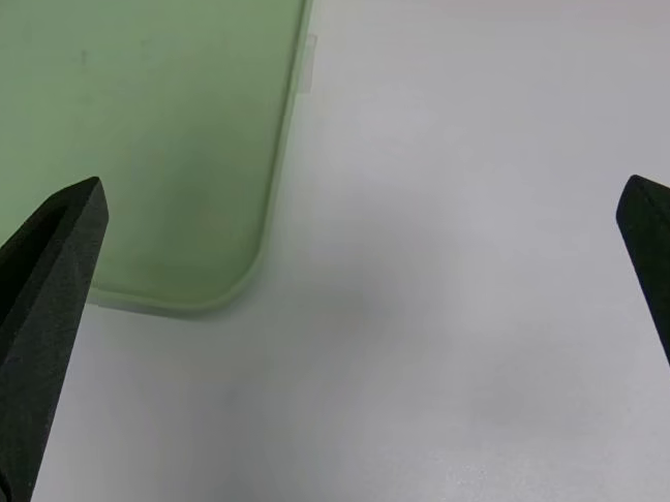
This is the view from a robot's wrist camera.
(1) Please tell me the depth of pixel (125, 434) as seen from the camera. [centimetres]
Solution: 28.3 cm.
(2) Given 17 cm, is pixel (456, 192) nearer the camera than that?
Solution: No.
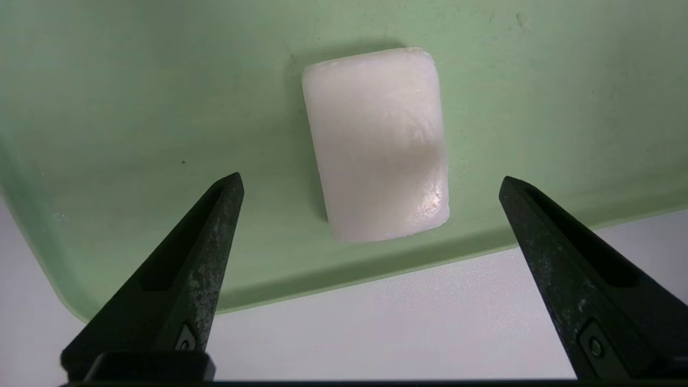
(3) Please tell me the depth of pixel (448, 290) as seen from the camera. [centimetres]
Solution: 21.1 cm.
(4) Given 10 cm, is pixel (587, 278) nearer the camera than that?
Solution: Yes.
